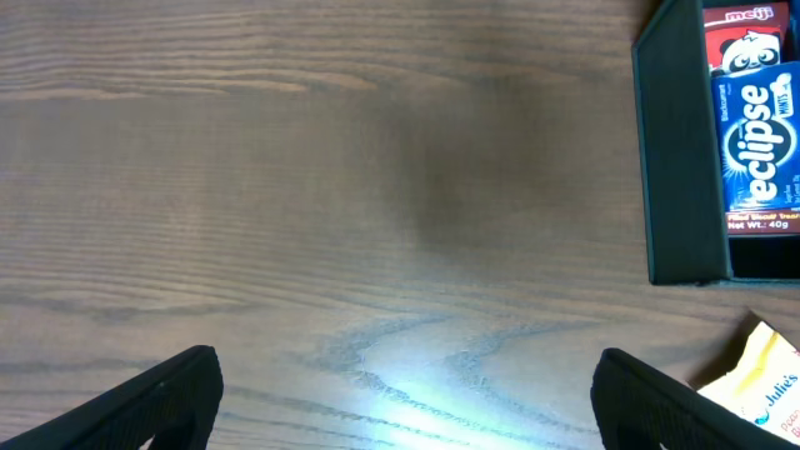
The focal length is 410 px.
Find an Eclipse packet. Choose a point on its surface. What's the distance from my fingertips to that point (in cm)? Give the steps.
Where the fingertips would meet: at (399, 369), depth ~ 9.5 cm
Eclipse packet: at (756, 94), depth ~ 21.5 cm
Ahead = object depth - fingertip depth = 21.5 - 9.5 = 12.0 cm
Right of the fingertips ~ 19.1 cm
Down from the fingertips ~ -10.4 cm
Straight-line distance = sqrt(ahead**2 + right**2 + down**2) = sqrt(12.0**2 + 19.1**2 + (-10.4)**2) = 24.8 cm
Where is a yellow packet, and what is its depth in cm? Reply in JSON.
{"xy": [756, 391], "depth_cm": 24.7}
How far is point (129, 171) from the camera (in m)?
0.354
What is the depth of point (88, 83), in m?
0.375
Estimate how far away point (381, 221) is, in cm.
31.5
